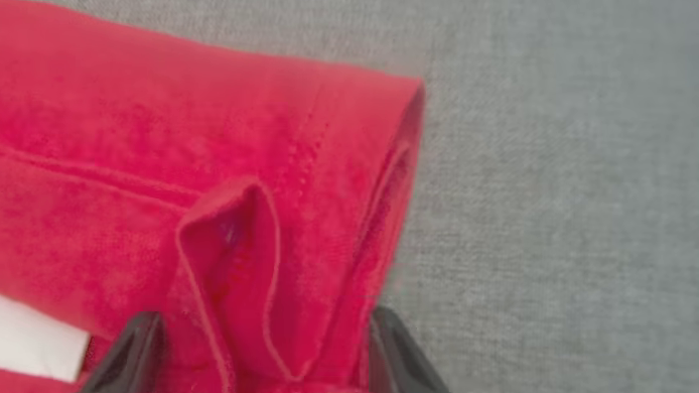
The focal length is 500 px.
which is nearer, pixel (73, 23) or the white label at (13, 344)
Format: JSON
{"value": "white label at (13, 344)"}

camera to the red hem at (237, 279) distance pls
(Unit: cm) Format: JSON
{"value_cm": 8.8}

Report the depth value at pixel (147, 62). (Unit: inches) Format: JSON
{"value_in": 4.1}

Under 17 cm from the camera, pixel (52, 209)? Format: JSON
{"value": true}

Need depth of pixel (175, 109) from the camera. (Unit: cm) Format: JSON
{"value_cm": 9.8}

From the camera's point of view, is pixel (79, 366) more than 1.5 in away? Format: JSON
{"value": true}

